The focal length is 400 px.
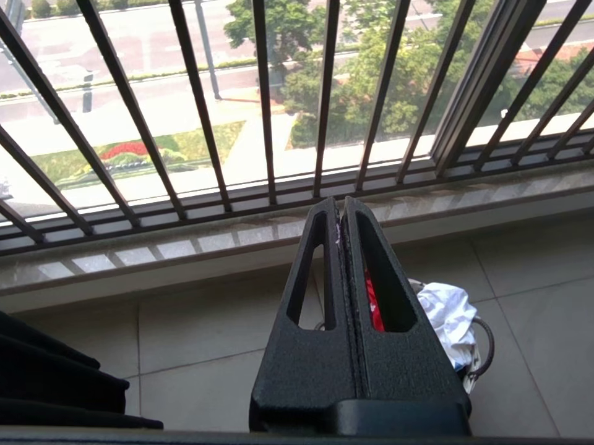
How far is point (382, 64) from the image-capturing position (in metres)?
1.00

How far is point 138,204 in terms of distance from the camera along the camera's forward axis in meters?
1.21

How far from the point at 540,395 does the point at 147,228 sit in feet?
4.42

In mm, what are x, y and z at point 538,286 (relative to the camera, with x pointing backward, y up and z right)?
(-1449, -236, 887)

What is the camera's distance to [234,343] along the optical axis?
53.38 inches

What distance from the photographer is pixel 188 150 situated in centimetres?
108.7

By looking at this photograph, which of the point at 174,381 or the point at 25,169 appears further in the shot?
the point at 174,381

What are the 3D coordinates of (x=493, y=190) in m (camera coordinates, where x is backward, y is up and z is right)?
(-1.339, 0.110, 0.663)

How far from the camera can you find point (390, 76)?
1036 mm

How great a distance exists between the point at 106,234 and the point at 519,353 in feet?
4.54

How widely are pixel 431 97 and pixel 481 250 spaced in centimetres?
68.0

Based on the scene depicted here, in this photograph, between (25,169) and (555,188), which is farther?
(555,188)

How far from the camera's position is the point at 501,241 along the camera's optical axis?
1.53m

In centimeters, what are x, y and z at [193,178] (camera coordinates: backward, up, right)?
(-118.3, 12.8, -30.2)

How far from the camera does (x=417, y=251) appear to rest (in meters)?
1.49

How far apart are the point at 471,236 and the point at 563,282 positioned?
1.207 ft

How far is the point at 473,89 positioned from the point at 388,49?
0.30 meters

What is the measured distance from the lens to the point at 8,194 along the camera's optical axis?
105.3 centimetres

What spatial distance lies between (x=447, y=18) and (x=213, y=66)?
563 millimetres

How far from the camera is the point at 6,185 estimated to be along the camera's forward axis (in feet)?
3.34

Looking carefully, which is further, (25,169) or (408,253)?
(408,253)
